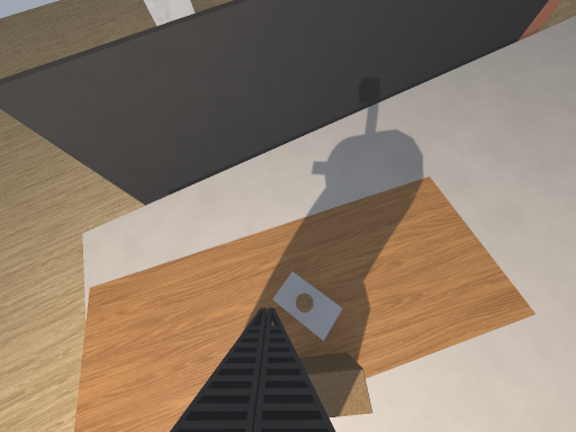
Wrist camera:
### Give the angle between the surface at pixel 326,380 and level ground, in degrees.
0

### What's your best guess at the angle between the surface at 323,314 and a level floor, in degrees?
0

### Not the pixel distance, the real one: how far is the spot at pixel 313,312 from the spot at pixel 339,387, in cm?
9

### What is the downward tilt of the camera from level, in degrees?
64

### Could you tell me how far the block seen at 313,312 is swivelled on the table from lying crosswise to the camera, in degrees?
36

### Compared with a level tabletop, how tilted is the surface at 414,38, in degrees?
90

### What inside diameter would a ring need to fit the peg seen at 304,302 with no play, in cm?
2

